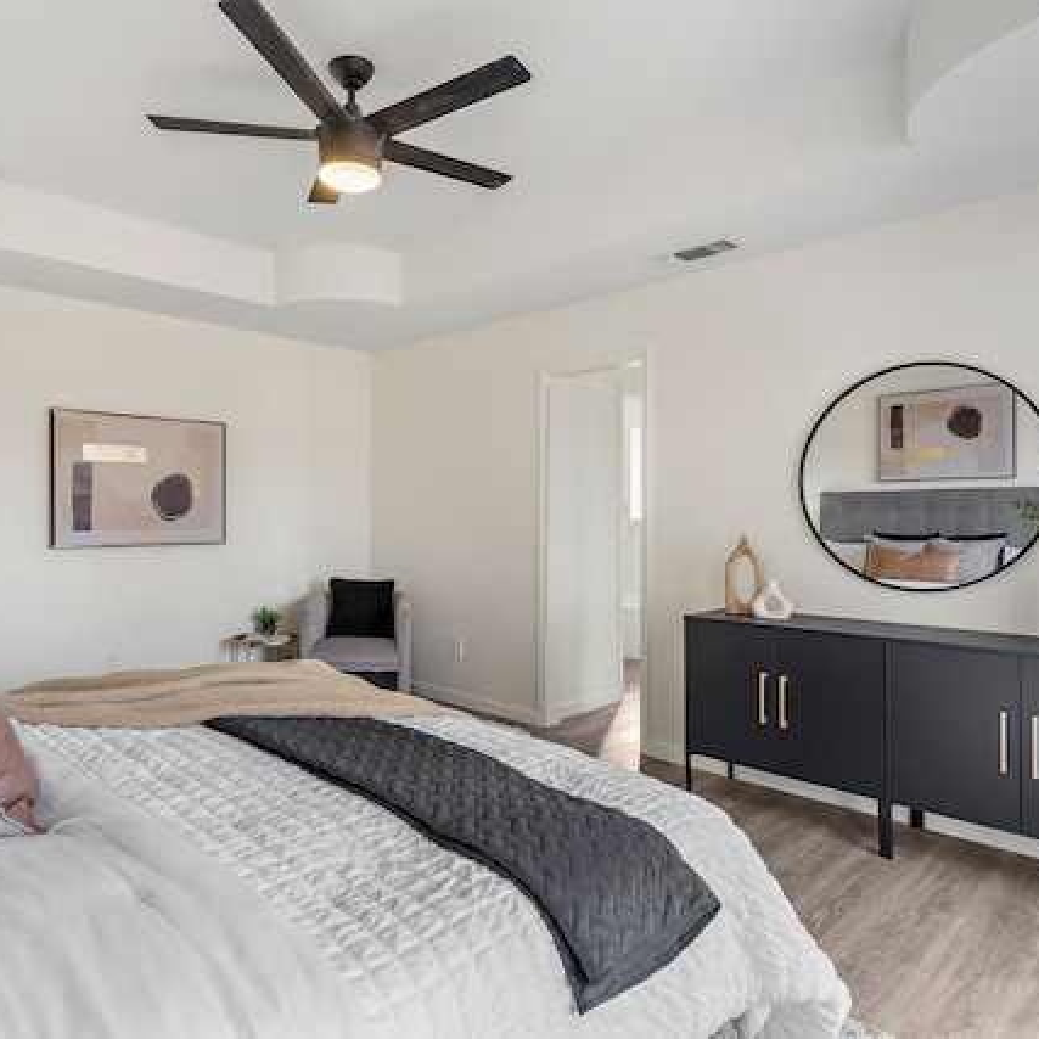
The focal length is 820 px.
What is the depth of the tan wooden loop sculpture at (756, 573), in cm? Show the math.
Edges: (745, 535), (745, 615)
True size ~ 36.0 cm
Size in pixels = 615 - 535 = 80 px
Distance = focal length * true size / size in pixels = 820 * 36.0 / 80 = 369.0 cm
